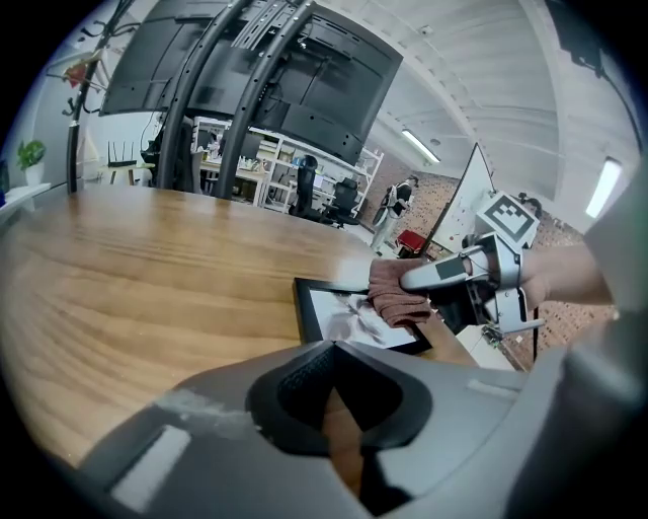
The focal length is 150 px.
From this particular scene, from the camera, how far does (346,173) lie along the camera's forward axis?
3.352 metres

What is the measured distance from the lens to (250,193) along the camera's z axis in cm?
267.0

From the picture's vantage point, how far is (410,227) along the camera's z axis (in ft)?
11.904

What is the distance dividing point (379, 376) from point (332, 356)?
4.5 centimetres

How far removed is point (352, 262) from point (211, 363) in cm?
28.4

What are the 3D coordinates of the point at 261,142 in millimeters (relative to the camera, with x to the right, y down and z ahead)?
(-1108, -2056, 2048)

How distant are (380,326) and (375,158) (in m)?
3.484

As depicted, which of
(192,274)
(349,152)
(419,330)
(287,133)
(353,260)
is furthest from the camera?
(349,152)

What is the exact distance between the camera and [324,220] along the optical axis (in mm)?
2280

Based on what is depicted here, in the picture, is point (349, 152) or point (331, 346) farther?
point (349, 152)

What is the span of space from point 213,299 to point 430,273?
0.229 m

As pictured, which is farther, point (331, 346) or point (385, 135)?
point (385, 135)

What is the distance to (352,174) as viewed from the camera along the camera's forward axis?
11.064ft

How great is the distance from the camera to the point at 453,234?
106.6cm

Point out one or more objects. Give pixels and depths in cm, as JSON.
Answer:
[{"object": "cloth", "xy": [397, 294], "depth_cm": 17.9}]

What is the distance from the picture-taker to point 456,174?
2555 mm

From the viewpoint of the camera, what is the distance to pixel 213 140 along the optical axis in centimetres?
168.1

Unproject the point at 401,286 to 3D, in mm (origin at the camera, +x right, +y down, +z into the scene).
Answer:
(94, 28, 182)
